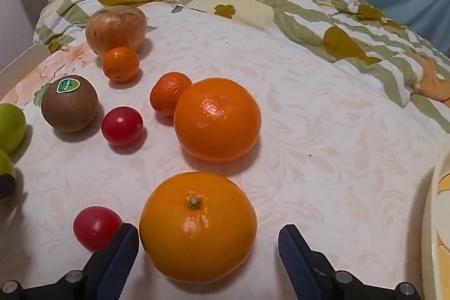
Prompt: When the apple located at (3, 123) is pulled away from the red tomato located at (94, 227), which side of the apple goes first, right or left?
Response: Left

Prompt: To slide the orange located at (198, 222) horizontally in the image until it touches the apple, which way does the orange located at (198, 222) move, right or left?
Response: Left

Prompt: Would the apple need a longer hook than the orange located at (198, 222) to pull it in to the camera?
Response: Yes

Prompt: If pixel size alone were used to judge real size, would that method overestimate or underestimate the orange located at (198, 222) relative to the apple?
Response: Overestimate

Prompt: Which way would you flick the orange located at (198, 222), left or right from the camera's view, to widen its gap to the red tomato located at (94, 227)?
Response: Right

